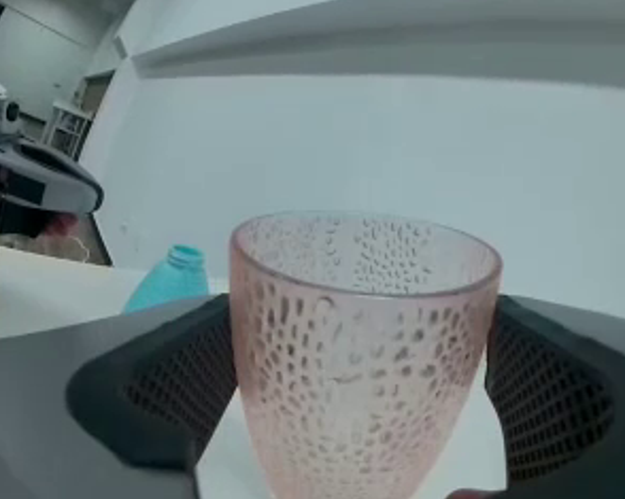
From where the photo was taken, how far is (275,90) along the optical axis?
1111mm

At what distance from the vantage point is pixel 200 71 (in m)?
1.651

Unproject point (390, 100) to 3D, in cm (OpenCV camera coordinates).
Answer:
(20.0, -38.4, 75.8)

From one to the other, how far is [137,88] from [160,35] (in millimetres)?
847

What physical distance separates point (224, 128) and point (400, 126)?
879 millimetres

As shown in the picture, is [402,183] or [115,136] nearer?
[402,183]

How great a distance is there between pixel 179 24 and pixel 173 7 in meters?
0.534

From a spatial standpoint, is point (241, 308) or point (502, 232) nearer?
point (241, 308)

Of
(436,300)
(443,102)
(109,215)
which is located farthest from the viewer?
(109,215)

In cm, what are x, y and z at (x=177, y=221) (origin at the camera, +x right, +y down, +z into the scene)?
(-63.1, -10.6, 149.7)

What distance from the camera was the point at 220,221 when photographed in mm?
1236

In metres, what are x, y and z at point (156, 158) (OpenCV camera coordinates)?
(-0.962, -0.502, 1.842)

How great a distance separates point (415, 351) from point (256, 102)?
1.287m

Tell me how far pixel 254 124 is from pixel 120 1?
4.770 m

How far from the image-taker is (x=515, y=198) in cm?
54.5

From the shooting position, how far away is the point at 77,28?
3.914 meters

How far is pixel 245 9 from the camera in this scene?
1074 mm

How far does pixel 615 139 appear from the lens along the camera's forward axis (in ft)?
1.336

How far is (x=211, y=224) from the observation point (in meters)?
1.280

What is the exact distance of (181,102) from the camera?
5.715 ft

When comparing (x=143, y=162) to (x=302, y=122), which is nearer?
(x=302, y=122)

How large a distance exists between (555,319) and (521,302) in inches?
0.54

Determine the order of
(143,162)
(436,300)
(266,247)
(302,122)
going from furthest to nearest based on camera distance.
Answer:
(143,162), (302,122), (266,247), (436,300)
